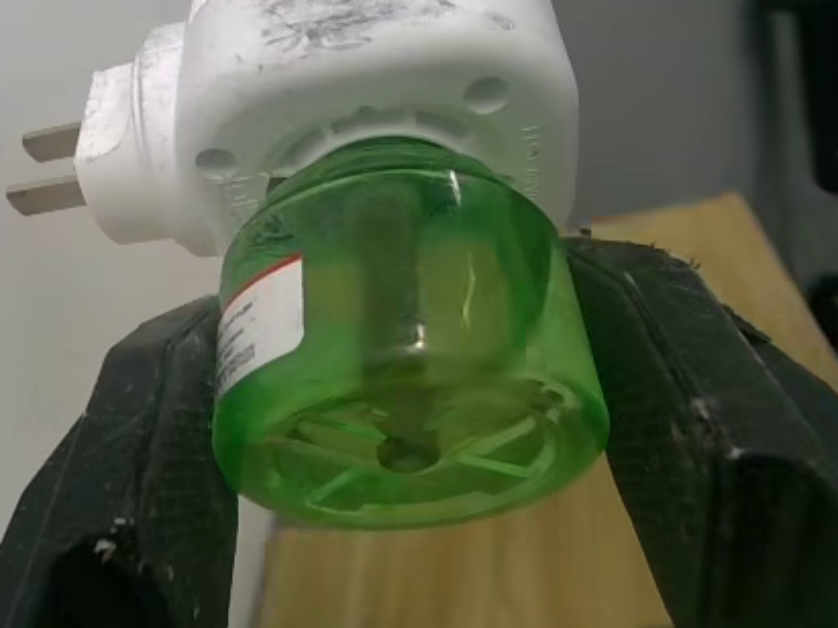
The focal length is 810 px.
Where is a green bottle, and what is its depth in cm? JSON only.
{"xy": [400, 341], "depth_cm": 6.9}
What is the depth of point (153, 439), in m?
0.070
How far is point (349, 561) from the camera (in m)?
0.367
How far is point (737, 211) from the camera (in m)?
0.473
